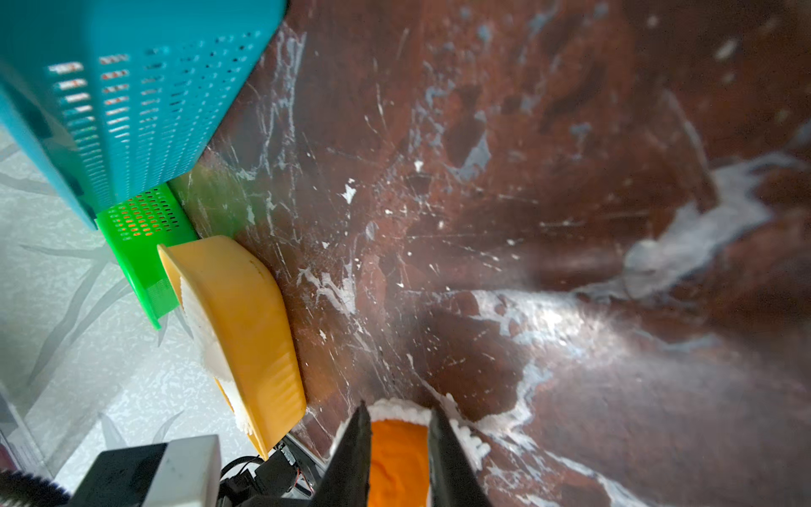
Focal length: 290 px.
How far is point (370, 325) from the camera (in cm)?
19.2
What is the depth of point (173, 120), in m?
0.173
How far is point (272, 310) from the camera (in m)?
0.268
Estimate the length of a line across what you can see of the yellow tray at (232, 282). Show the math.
Real span ≈ 22.1 cm
Opposite edges: (200, 239), (295, 423)
Span in the image = √((295 − 200)² + (423 − 239)²) = 207 px
